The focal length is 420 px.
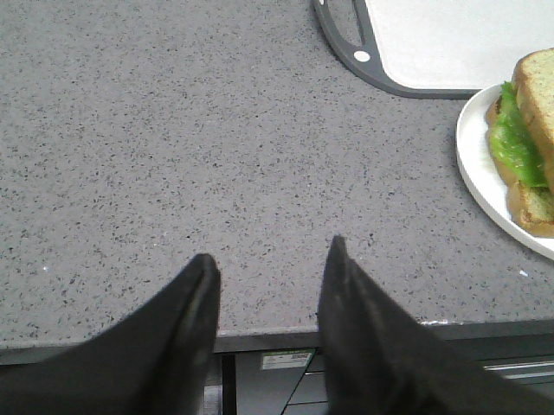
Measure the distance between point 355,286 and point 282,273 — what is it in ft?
0.62

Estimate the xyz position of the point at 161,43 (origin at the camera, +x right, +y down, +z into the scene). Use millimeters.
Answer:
(-112, -139, 411)

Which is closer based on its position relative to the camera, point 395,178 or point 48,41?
point 395,178

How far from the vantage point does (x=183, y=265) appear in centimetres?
28.2

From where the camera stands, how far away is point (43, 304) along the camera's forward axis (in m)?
0.26

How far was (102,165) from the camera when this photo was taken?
1.065ft

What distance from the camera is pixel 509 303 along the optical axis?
0.28 m

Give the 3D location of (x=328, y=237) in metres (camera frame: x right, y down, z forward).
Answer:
(0.036, 0.035, 0.301)

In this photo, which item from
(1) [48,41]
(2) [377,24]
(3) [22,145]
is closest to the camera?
(3) [22,145]

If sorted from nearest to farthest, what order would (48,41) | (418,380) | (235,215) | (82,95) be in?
1. (418,380)
2. (235,215)
3. (82,95)
4. (48,41)

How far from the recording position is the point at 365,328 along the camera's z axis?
85mm

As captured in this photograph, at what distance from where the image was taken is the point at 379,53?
1.358 ft

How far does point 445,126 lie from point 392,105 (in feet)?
0.16

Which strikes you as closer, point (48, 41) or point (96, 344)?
point (96, 344)

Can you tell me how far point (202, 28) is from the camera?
1.404 ft

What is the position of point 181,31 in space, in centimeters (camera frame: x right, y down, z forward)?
(-9.6, -15.6, 42.3)

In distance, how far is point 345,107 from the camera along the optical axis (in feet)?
1.24

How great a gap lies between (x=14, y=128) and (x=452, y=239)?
346 mm

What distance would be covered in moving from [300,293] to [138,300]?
103mm

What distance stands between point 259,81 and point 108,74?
0.13m

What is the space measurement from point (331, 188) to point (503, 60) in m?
0.24

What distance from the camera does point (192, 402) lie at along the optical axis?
0.09 m

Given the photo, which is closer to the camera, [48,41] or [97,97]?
[97,97]
